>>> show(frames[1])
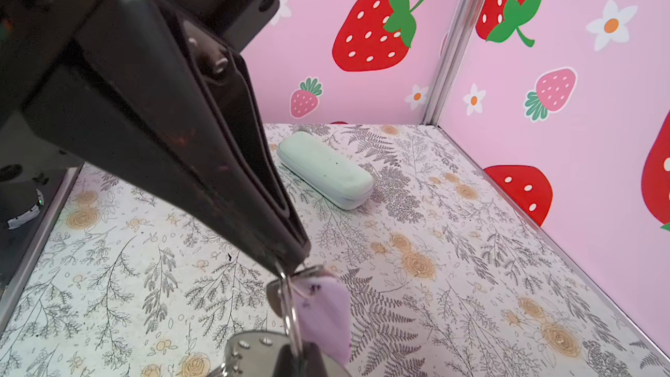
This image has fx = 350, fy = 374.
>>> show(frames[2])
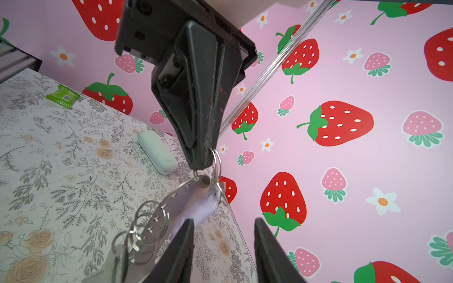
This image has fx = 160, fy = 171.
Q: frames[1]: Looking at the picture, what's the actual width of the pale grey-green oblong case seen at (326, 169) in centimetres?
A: 7.1 centimeters
